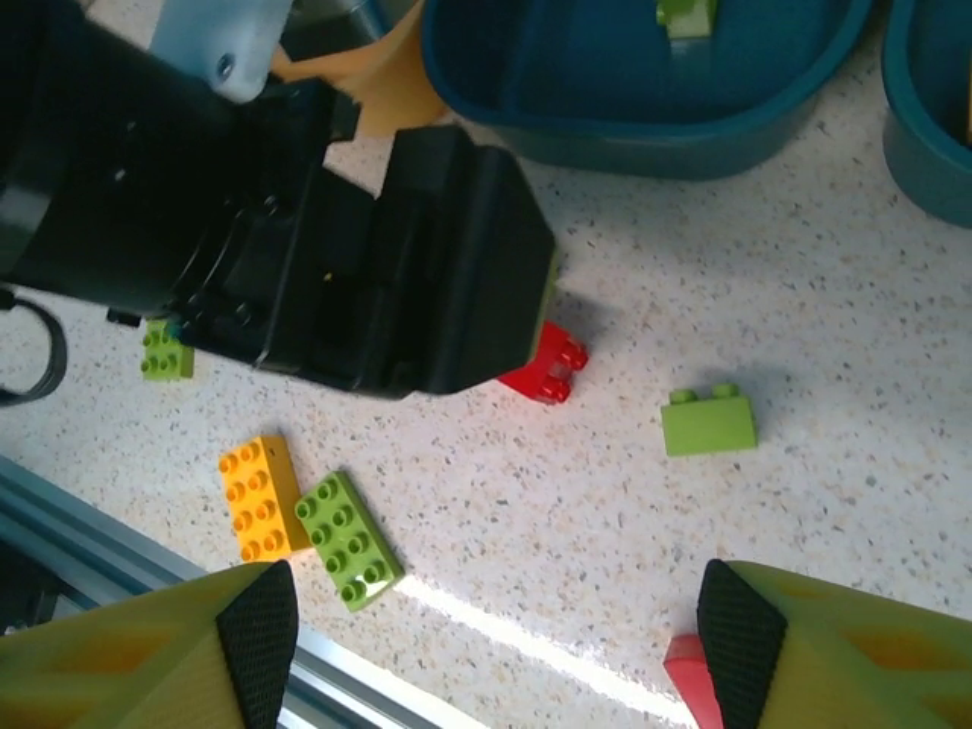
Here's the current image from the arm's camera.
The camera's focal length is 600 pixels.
Sorting by position in the frame with the highest in the image listed first, which of the orange brick at [261, 492] or the lime green brick at [167, 360] comes first? The lime green brick.
After turning this image 90 degrees to the left, is the orange brick at [261, 492] in the bottom or top half? Bottom.
